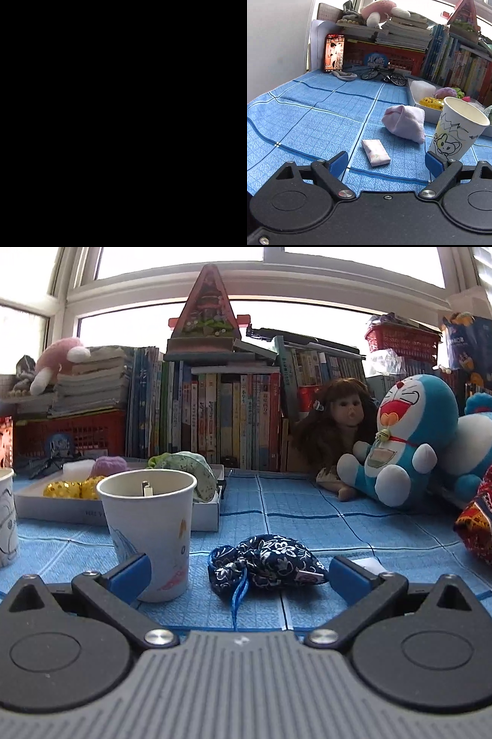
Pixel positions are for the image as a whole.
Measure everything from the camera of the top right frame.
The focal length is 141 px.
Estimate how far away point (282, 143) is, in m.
0.16
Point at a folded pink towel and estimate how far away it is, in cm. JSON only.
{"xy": [405, 124], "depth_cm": 21.2}
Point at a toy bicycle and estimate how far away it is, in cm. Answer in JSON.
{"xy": [384, 75], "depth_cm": 50.8}
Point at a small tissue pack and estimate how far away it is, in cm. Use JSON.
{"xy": [376, 152], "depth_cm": 18.0}
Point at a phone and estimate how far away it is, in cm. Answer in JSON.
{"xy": [334, 53], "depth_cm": 47.4}
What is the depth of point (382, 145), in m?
0.19
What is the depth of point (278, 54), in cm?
24.9
